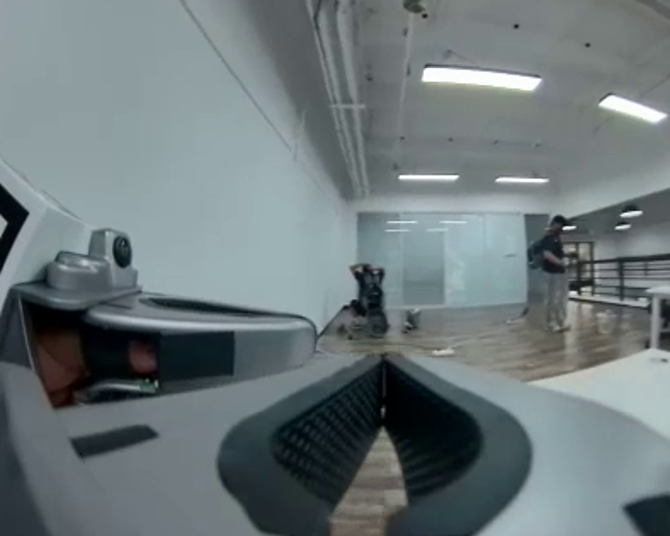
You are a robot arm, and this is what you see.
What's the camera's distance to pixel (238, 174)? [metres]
1.506 metres
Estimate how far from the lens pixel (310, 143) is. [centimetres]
284.9 centimetres
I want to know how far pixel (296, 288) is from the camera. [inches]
108.5 inches
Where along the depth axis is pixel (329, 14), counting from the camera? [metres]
1.300 metres
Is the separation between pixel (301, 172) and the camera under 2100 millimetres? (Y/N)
N
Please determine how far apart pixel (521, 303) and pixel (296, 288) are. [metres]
5.158 metres
